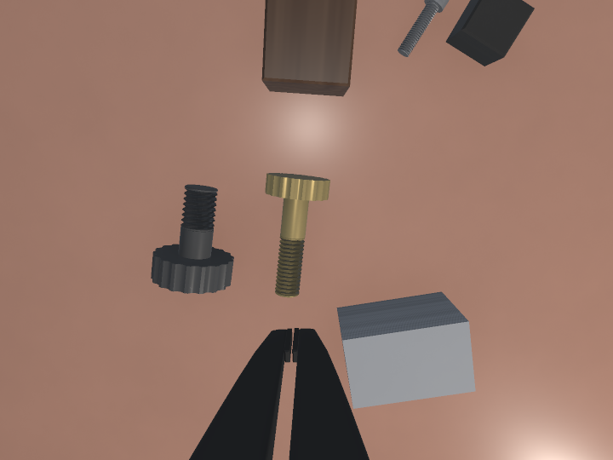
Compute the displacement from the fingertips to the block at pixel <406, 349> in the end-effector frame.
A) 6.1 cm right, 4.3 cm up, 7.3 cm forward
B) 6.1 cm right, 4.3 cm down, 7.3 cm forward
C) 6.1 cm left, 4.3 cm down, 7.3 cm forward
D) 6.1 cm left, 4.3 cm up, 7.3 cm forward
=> B
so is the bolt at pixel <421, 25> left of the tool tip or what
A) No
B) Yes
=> A
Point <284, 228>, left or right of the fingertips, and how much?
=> 0.9 cm left
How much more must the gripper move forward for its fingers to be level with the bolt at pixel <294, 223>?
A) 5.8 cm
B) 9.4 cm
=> B
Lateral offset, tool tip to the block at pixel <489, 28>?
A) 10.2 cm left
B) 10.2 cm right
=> B
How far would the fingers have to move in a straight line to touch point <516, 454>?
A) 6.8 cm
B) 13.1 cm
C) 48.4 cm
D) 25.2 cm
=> D
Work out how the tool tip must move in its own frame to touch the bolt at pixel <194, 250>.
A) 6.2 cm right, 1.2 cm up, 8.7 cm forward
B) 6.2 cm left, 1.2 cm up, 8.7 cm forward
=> B
